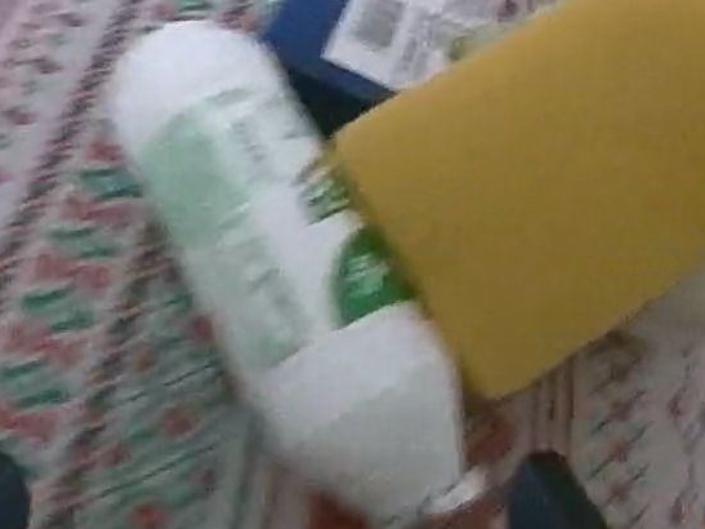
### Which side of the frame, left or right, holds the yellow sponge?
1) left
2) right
2

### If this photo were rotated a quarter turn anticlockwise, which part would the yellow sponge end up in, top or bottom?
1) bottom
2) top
2

